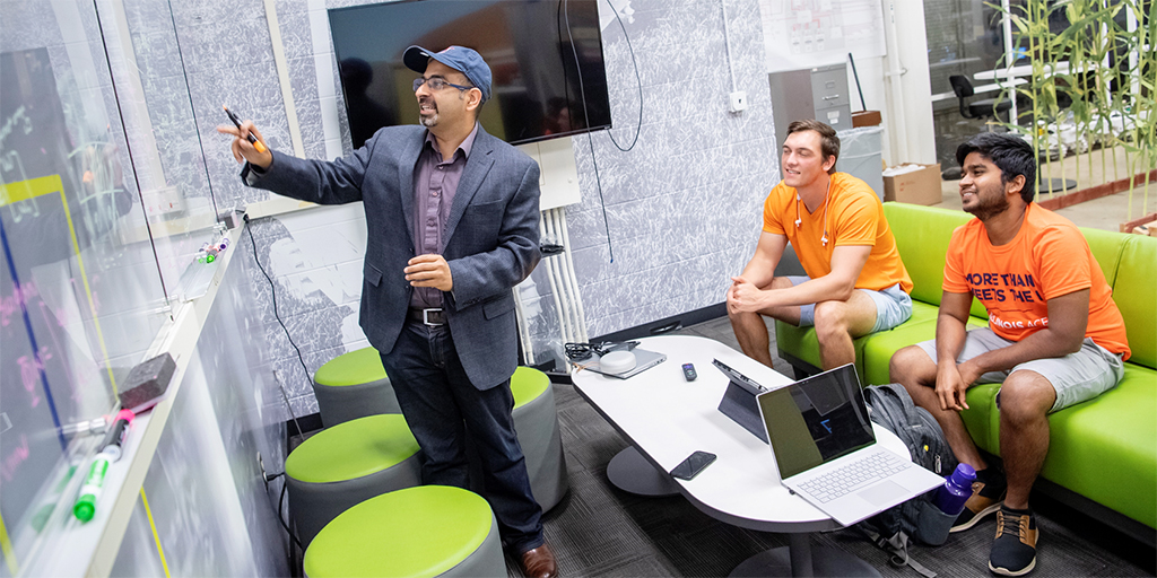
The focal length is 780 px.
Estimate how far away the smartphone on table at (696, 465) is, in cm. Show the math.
Opposite edges: (676, 478), (709, 452)
Real size parallel to the image plane ≈ 10.0 cm
Size in the image = √((709 - 676)² + (478 - 452)²) = 42 px
Distance from the camera = focal length · real size / size in the image = 780 · 10.0 / 42 = 185.7 cm
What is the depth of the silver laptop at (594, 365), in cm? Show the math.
Opposite edges: (576, 362), (666, 356)
Real size parallel to the image plane ≈ 29.8 cm
Size in the image = √((666 - 576)² + (362 - 356)²) = 90 px
Distance from the camera = focal length · real size / size in the image = 780 · 29.8 / 90 = 258.3 cm
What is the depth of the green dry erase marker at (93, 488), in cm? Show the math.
Opposite edges: (103, 453), (80, 522)
Real size parallel to the image plane ≈ 7.0 cm
Size in the image = √((103 - 80)² + (522 - 453)²) = 73 px
Distance from the camera = focal length · real size / size in the image = 780 · 7.0 / 73 = 74.8 cm
